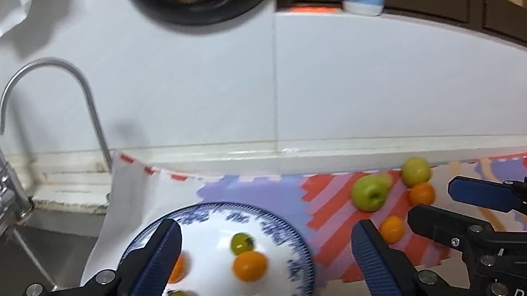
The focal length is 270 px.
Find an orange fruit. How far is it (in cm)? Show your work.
Position in the image: (251, 265)
Edges: (232, 266), (267, 266)
Span in the image = 267 - 232 = 35 px
Actual span ≈ 3.4 cm
Distance = focal length * actual span / span in the image = 270 * 3.4 / 35 = 26.2 cm
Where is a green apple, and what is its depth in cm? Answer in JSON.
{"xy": [369, 193], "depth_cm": 33.1}
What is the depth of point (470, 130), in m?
0.403
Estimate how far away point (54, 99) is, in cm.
35.6
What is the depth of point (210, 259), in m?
0.288
